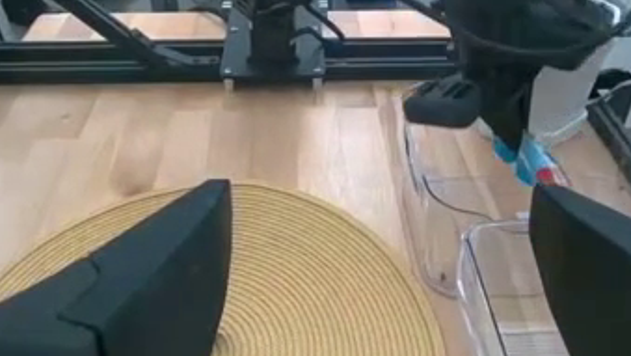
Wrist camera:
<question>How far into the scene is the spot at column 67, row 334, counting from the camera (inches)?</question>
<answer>Approx. 2.4 in</answer>
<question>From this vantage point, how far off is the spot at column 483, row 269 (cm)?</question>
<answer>Approx. 52.2 cm</answer>
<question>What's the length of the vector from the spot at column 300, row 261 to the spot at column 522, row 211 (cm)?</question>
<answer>Approx. 21.8 cm</answer>
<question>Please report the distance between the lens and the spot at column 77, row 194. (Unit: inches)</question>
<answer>Approx. 23.2 in</answer>
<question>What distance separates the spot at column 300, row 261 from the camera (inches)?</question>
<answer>Approx. 20.7 in</answer>
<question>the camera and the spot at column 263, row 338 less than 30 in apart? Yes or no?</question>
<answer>Yes</answer>
